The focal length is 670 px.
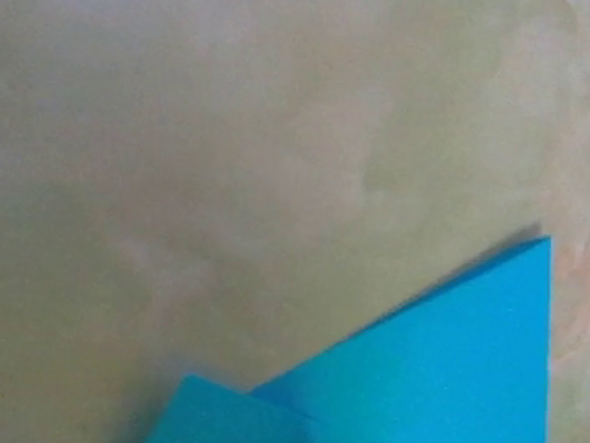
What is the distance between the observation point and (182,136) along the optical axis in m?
0.071

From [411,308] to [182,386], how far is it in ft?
0.123

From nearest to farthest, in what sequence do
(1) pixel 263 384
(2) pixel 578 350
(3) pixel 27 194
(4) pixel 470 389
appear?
(3) pixel 27 194 < (1) pixel 263 384 < (4) pixel 470 389 < (2) pixel 578 350

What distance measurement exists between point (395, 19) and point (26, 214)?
0.168 feet

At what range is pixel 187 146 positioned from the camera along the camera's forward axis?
0.235 ft

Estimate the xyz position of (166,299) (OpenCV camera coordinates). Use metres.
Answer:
(-0.014, 0.009, 0.074)

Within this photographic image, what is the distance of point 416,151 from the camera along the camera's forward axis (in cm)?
9.3

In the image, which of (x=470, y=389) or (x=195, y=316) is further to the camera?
(x=470, y=389)

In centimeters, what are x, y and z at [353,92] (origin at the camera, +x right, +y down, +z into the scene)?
(0.7, -1.6, 8.4)

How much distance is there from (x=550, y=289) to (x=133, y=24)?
87mm

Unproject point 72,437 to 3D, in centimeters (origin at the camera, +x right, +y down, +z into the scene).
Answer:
(-2.4, 2.3, 7.0)

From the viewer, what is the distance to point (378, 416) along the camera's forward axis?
0.097 metres

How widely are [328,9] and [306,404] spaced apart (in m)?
0.050

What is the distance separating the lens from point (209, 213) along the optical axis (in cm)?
7.5

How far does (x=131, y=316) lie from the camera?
0.235ft

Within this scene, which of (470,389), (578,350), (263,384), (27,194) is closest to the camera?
(27,194)

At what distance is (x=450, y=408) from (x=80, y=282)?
66 mm

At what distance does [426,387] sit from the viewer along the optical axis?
10.2cm

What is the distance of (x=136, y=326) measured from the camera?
0.237ft

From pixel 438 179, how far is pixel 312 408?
0.037 meters

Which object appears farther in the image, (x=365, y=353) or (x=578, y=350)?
(x=578, y=350)

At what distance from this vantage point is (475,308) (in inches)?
4.18

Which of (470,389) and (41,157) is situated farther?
(470,389)
